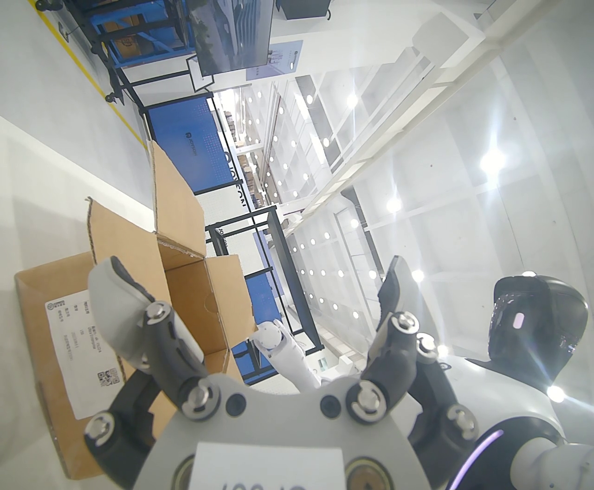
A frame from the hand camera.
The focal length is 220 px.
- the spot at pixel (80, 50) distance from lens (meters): 1.8
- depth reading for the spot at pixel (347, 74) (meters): 4.6
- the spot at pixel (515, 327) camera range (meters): 0.5
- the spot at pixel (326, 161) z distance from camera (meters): 5.9
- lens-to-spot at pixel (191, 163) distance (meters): 3.2
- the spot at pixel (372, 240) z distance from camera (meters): 6.2
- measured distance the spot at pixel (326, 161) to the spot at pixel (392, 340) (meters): 6.4
